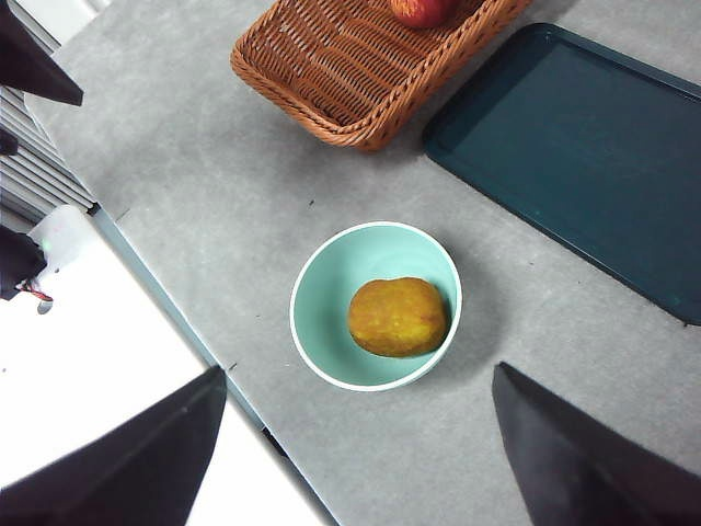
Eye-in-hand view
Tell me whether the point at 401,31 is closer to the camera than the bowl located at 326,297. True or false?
False.
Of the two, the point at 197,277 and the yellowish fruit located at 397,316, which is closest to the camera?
The yellowish fruit located at 397,316.
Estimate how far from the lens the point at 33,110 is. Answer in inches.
25.0 inches.
